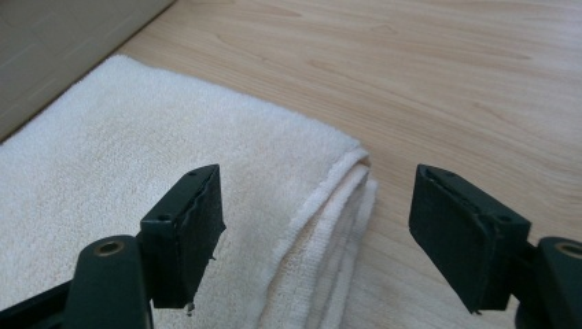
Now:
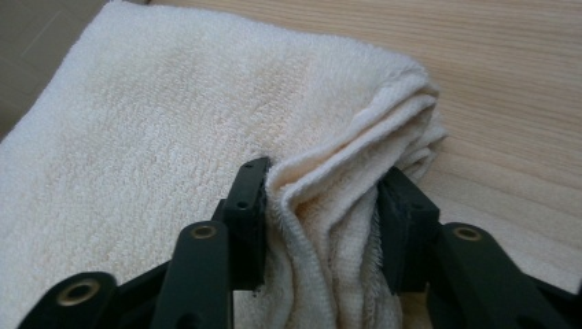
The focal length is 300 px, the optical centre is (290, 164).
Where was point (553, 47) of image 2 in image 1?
[428, 145]
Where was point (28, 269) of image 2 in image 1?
[14, 283]
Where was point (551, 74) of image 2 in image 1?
[426, 163]
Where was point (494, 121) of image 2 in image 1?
[392, 190]
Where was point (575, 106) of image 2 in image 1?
hidden
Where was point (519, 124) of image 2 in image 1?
[407, 194]
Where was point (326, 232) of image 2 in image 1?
[275, 261]
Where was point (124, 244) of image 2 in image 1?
hidden
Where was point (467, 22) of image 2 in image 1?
[379, 118]
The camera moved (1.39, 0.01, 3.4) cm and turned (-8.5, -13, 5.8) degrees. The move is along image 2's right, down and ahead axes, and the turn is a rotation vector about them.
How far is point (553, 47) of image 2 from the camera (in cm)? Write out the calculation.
Match in image 1: (428, 145)
Lens distortion: small
With the camera's turn undone = (428, 145) rotated by (8.5, 13, -5.8) degrees = (521, 73)
Shift in x = 521 - 553 = -32 px
Pixels from centre = 521 - 290 = 231 px
Depth = (focal length * move right - pixels from centre * move ahead) / shift = (300 * 1.39 - 231 * 3.4) / (-32) = (417 - 785.4) / (-32) = -368.4 / (-32) = 11.5 cm
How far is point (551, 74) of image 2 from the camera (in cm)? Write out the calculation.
Match in image 1: (426, 163)
Lens distortion: small
With the camera's turn undone = (426, 163) rotated by (8.5, 13, -5.8) degrees = (519, 95)
Shift in x = 519 - 551 = -32 px
Pixels from centre = 519 - 290 = 229 px
Depth = (focal length * move right - pixels from centre * move ahead) / shift = (300 * 1.39 - 229 * 3.4) / (-32) = (417 - 778.6) / (-32) = -361.6 / (-32) = 11.3 cm
